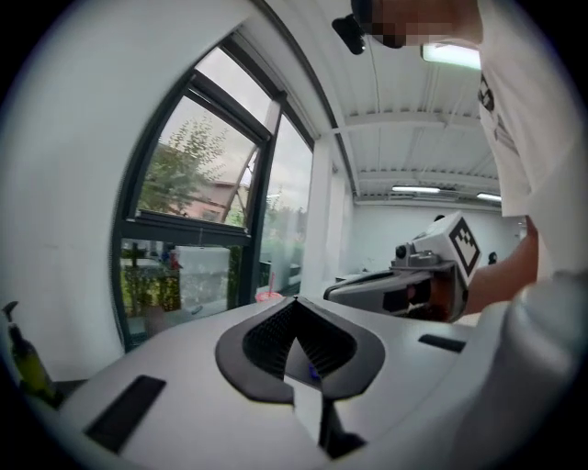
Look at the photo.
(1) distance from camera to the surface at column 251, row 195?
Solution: roughly 93.1 centimeters
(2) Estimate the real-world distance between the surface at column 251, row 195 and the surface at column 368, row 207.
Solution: roughly 402.6 centimeters
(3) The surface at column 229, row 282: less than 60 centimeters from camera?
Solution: no
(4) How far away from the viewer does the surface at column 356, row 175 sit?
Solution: roughly 292.1 centimeters
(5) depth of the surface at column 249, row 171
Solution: roughly 94.1 centimeters
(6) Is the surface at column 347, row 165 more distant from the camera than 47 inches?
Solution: yes
